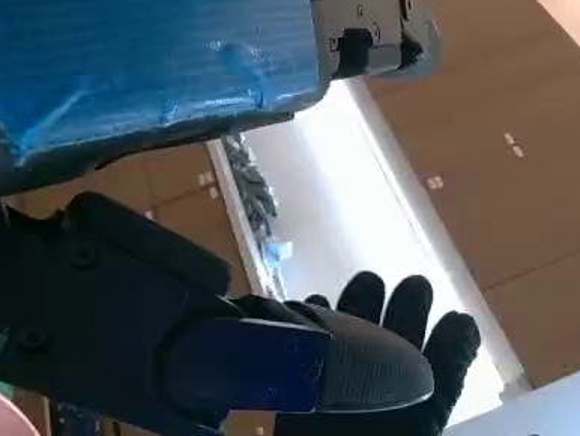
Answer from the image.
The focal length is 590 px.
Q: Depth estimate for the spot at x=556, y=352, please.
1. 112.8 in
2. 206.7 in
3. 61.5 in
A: 3
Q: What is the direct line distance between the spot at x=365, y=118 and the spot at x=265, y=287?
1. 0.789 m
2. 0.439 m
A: 1
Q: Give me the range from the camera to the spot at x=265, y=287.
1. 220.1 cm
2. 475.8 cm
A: 1
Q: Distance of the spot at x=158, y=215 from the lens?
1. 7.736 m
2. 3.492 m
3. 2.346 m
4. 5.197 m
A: 3
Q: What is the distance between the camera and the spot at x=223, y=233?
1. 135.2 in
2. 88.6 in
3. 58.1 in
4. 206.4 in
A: 2
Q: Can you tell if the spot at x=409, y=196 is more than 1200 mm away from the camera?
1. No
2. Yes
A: 2
